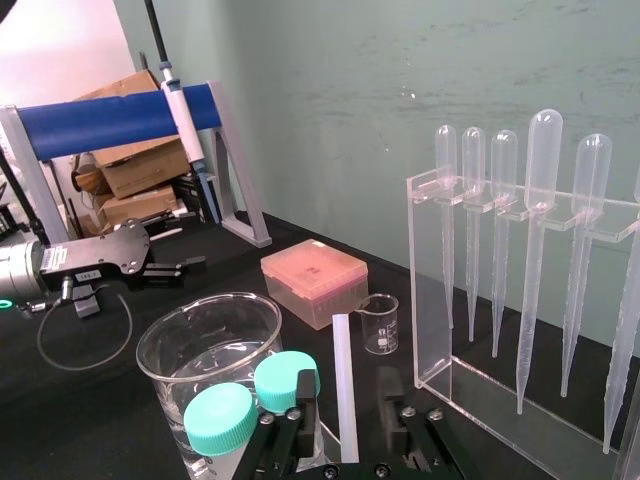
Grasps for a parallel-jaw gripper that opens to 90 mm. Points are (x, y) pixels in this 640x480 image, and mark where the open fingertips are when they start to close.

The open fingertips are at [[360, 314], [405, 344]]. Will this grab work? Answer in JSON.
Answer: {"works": true}

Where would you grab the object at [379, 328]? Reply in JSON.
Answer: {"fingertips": [[348, 330], [410, 326]]}

